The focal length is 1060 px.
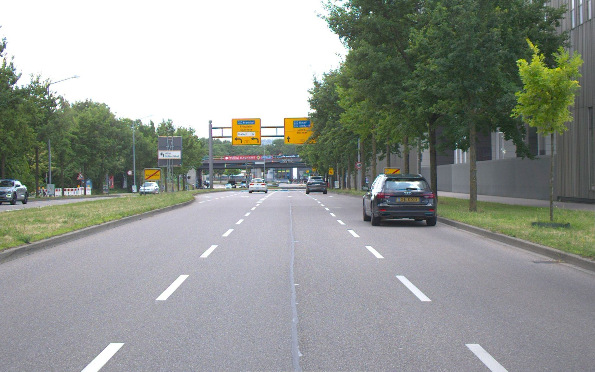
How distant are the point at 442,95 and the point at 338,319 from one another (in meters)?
30.9

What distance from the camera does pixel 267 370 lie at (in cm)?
800

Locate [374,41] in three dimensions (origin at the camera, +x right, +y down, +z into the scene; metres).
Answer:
(3.06, -5.39, 40.92)

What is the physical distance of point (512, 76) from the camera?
34.7 metres

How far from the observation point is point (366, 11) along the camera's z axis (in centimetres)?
4223

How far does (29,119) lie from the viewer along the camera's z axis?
7354 centimetres

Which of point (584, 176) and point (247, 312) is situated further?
point (584, 176)

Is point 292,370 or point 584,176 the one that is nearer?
point 292,370

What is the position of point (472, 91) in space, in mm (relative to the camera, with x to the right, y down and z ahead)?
(5807, -2962, 34848)

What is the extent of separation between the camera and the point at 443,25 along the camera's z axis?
36.3m

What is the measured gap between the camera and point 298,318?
10774 millimetres

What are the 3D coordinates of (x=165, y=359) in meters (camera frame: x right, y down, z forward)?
(-1.04, 1.40, 8.45)

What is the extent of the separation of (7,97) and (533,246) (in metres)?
51.9

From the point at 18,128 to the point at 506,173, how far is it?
110 ft

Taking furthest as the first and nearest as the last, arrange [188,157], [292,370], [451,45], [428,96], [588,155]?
[188,157] → [588,155] → [428,96] → [451,45] → [292,370]

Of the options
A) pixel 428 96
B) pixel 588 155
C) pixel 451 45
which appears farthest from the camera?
pixel 588 155

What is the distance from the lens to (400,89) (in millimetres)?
41736

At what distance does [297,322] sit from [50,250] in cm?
969

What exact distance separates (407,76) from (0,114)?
3403 centimetres

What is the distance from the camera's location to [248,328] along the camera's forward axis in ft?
33.0

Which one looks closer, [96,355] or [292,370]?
[292,370]

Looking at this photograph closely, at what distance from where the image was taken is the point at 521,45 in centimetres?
3545

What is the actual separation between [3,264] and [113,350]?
8025 millimetres
